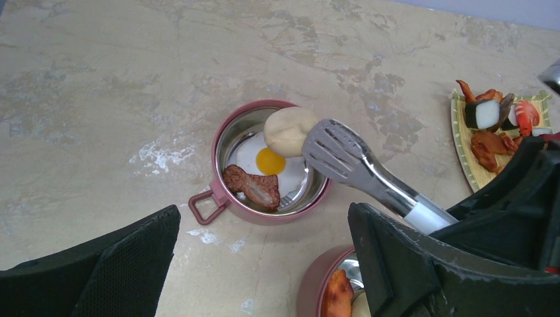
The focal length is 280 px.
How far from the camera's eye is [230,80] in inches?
16.47

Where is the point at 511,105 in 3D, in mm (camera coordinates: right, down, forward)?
(388, -94, 479)

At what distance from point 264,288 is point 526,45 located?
0.713 m

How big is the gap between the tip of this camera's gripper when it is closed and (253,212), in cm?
16.0

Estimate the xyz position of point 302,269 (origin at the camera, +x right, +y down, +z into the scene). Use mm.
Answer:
(22, 135, 354)

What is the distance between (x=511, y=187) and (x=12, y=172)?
497 mm

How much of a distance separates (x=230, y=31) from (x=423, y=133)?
0.353m

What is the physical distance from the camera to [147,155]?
35.8 centimetres

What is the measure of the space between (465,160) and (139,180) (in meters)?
0.480

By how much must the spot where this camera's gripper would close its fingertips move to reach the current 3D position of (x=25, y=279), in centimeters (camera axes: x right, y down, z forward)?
(-4.7, 0.1, -8.8)

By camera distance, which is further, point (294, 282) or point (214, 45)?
point (214, 45)

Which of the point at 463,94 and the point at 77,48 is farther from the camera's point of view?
the point at 463,94

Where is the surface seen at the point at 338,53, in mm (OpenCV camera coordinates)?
(91, -183, 479)

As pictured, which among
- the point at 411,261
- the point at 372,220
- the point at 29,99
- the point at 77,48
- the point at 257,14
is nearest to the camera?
the point at 411,261

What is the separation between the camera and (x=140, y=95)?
38.2cm

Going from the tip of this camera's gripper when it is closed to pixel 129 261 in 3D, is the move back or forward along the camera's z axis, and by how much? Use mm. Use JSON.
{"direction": "back", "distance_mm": 54}

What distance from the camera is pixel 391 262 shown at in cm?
9.7

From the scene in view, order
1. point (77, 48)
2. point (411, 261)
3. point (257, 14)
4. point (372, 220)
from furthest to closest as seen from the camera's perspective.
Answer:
1. point (257, 14)
2. point (77, 48)
3. point (372, 220)
4. point (411, 261)

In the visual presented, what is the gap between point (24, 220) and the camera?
1.014 ft

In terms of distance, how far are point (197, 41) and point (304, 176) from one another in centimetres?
26.0

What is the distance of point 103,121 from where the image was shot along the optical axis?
1.182 ft

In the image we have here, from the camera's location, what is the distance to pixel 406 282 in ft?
0.283

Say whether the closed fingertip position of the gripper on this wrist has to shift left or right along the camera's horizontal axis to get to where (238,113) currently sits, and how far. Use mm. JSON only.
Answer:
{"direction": "left", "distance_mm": 46}

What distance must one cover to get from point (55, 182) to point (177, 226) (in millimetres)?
282

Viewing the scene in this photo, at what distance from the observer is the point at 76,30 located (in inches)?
15.52

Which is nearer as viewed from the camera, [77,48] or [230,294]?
[230,294]

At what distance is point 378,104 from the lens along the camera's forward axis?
0.462 meters
